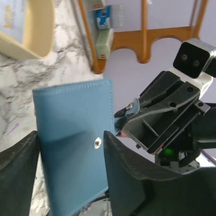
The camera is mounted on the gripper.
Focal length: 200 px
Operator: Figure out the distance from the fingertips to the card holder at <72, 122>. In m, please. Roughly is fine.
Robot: 0.01 metres
